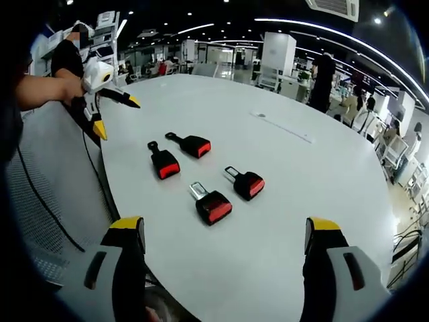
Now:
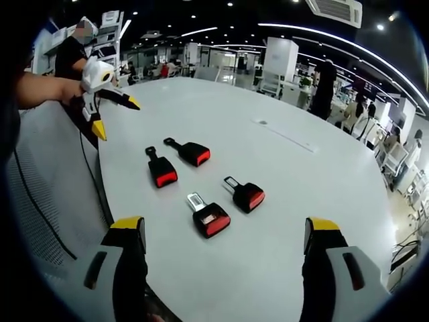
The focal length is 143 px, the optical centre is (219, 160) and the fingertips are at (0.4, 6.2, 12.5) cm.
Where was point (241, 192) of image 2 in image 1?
[242, 180]
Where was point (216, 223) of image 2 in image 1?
[218, 210]
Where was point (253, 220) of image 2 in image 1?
[254, 207]
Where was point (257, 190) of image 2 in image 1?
[257, 178]
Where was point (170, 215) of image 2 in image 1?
[173, 205]
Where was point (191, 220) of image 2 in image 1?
[194, 208]
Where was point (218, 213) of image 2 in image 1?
[220, 201]
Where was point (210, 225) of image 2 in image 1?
[212, 211]
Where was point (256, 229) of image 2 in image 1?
[257, 216]
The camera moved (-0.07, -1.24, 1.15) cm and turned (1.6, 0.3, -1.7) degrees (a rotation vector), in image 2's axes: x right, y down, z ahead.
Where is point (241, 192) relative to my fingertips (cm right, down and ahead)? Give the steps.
Match in image 1: (242, 180)
Lens distortion: small
Without the rotation = (242, 180) rotated by (-1.6, -0.3, 1.7) degrees = (241, 185)
Parallax in y = 185 - 192 = -7 px, too small to triangulate
Depth by eye ~ 27.5 cm
Right of the camera ~ 4.4 cm
Down from the camera ~ 6.2 cm
From the fingertips = (right, down, depth) - fingertips = (4.4, 6.2, 27.5) - (0.4, 6.2, 12.5) = (4.0, 0.0, 15.0) cm
Is that point where the fingertips would close? no
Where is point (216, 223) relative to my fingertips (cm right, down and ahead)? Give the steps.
Match in image 1: (218, 210)
Lens distortion: small
Without the rotation = (218, 210) rotated by (-1.6, -0.3, 1.7) degrees = (216, 214)
Parallax in y = 214 - 223 = -9 px, too small to triangulate
Depth by eye ~ 21.5 cm
Right of the camera ~ -0.4 cm
Down from the camera ~ 10.2 cm
From the fingertips = (right, down, depth) - fingertips = (-0.4, 10.2, 21.5) - (0.4, 6.2, 12.5) = (-0.8, 4.0, 9.0) cm
Is that point where the fingertips would close? no
